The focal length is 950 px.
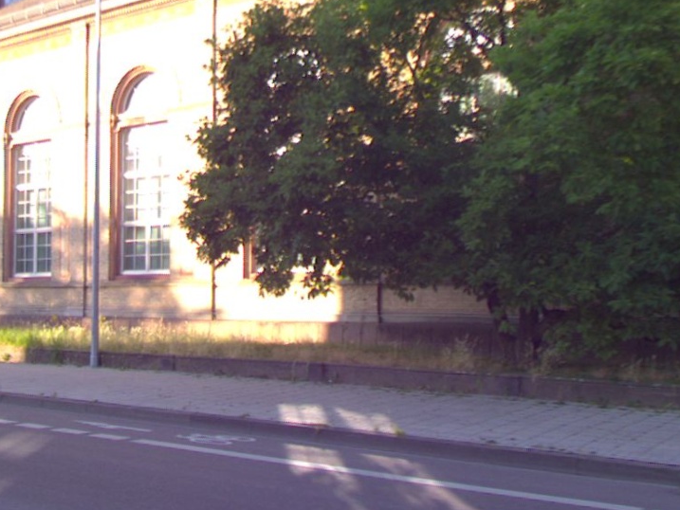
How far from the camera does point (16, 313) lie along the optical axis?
93.5 ft

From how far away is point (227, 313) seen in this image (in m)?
24.2

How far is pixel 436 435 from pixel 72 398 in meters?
6.05

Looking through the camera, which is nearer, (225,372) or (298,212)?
(298,212)

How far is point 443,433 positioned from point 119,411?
15.6 ft

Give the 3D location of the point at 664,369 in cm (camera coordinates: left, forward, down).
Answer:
(-473, 1483, 165)

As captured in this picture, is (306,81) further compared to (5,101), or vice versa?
(5,101)

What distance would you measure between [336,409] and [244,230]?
4.87 meters

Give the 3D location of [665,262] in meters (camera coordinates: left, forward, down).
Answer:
(-4.10, 12.81, 0.10)

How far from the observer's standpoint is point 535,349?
16.3m

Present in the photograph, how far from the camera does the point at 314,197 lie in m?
15.0

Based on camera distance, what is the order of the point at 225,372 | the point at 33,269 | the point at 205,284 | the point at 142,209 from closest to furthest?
the point at 225,372
the point at 205,284
the point at 142,209
the point at 33,269

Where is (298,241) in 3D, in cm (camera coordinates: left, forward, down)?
(70, 1527, -22)

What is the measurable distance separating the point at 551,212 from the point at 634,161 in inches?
56.3

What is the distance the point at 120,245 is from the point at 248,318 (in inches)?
212

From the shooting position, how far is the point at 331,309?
2256 cm

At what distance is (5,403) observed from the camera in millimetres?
14240

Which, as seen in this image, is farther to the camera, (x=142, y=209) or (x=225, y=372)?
(x=142, y=209)

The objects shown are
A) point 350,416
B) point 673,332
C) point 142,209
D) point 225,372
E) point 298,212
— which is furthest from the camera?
point 142,209

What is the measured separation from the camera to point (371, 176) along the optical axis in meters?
15.0

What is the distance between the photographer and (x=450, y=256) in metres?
15.1

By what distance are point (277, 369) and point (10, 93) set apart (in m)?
17.5

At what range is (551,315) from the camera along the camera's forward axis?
15.8 metres
